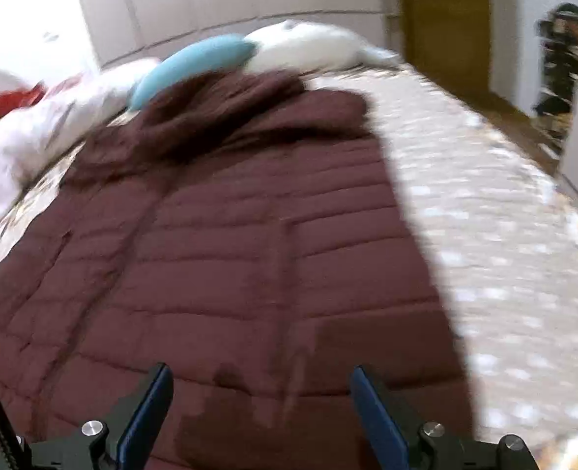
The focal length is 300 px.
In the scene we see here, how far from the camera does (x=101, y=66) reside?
180.9cm

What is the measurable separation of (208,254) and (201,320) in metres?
0.062

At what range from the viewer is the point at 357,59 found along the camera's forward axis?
2.750 feet

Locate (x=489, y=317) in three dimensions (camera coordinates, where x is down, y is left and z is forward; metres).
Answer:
(0.051, -0.145, 0.175)

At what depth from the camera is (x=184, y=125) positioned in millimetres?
339

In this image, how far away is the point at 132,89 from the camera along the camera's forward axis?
3.205ft

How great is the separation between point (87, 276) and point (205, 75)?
37.4 cm

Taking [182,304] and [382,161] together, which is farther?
[382,161]

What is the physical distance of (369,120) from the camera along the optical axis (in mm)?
463

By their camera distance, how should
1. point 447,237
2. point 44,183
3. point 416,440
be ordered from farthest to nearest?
point 44,183 → point 447,237 → point 416,440

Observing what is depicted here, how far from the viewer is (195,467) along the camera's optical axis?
11.0 cm

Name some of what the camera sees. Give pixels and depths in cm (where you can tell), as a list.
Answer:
- jacket [242,253]: 21.8 cm
- bare dotted bedspread [512,243]: 22.4 cm
- wooden door [444,7]

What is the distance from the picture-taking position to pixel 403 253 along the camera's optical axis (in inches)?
7.54

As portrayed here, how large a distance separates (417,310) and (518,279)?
4.70 inches

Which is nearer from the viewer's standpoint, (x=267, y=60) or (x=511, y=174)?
(x=511, y=174)

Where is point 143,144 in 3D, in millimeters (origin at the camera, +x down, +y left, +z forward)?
(-126, 186, 353)

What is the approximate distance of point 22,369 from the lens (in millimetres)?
145

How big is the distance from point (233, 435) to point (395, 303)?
0.115 meters
